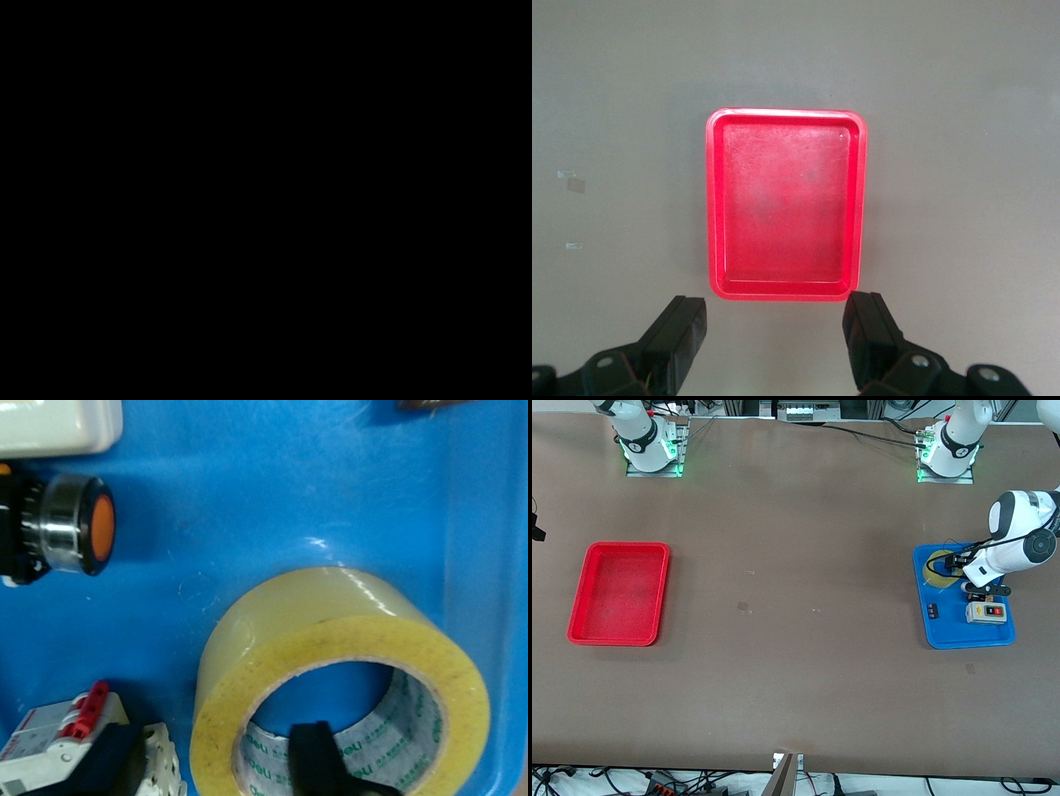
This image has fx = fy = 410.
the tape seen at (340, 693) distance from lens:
8.0 inches
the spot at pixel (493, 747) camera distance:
7.5 inches
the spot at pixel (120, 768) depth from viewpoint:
4.6 inches
